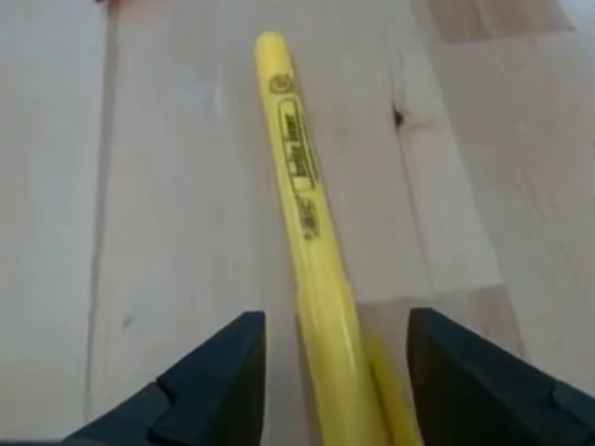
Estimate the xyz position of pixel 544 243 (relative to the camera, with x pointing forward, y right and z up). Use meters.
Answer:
(0.129, 0.056, -0.005)

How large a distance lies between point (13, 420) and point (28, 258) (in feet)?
0.120

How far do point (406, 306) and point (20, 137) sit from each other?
107mm

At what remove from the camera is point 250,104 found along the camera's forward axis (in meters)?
0.152

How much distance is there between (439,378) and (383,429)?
0.026 meters

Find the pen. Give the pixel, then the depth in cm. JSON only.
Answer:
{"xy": [302, 181], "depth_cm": 13.4}

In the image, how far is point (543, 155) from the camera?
0.466ft

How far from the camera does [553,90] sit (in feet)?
0.502

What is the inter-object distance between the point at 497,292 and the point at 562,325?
0.015m

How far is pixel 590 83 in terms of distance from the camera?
15.4 cm

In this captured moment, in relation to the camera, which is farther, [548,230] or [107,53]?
[107,53]

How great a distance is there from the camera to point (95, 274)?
0.127 m

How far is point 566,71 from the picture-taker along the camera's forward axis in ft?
0.514

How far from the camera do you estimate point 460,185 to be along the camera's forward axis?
0.452ft

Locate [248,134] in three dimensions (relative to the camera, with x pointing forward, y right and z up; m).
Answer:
(0.147, -0.013, 0.023)

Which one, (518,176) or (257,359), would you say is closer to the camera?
(257,359)

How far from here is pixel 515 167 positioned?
140mm

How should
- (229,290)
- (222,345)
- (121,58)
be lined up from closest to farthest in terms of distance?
(222,345), (229,290), (121,58)
